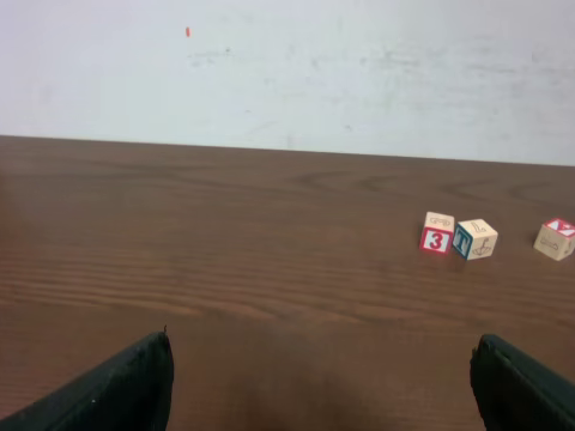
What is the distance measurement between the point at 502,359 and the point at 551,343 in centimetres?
28.5

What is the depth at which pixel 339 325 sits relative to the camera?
0.317 metres

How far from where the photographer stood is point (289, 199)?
0.494m

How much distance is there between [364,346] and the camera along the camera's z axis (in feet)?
0.980

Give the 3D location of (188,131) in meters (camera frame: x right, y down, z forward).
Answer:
(-0.153, -0.132, 0.624)

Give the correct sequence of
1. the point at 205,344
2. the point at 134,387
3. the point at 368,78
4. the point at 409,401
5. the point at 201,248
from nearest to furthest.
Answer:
the point at 134,387 < the point at 409,401 < the point at 205,344 < the point at 201,248 < the point at 368,78

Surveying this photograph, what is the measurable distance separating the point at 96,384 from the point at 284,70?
538 mm

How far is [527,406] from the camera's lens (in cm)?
6.6

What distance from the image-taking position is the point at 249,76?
1.851ft

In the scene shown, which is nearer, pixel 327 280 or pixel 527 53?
pixel 327 280

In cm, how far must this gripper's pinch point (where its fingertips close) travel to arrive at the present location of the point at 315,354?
21.1

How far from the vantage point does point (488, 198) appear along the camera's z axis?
0.492 m

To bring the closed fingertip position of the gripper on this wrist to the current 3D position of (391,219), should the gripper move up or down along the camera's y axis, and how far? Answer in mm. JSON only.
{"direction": "up", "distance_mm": 29}

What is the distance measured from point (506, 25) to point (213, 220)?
1.482 ft

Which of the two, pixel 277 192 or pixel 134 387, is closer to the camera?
pixel 134 387

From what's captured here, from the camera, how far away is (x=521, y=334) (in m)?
0.302

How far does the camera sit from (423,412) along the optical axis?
0.250m

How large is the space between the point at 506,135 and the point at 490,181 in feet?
0.288

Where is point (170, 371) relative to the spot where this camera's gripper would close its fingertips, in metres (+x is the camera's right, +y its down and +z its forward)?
(-0.036, 0.004, 0.003)

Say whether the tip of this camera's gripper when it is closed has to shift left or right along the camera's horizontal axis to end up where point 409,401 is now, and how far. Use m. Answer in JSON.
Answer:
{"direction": "right", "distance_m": 0.075}

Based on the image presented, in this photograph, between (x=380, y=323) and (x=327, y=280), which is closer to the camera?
(x=380, y=323)

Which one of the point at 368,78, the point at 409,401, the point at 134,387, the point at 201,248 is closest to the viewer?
the point at 134,387

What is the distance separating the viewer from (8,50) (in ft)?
1.957

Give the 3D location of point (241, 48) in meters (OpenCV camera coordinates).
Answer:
(-0.063, -0.231, 0.545)

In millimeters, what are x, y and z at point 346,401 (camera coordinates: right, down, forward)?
(40, 126, 260)

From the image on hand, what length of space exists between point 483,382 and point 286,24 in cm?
52.8

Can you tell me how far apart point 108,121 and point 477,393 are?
66.3cm
